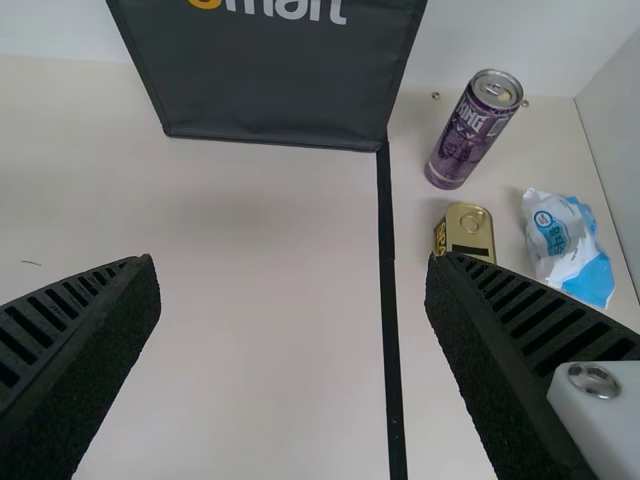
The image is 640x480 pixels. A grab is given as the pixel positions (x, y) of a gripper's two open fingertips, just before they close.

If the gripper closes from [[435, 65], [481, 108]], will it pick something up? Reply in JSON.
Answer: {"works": false, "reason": "finger_hits_object"}

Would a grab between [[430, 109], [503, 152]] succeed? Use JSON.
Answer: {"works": false, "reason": "slips"}

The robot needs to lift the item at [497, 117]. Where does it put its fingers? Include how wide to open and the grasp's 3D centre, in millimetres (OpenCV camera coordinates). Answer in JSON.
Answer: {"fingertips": [[451, 93], [517, 127]], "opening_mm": 79, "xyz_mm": [177, -140, 423]}

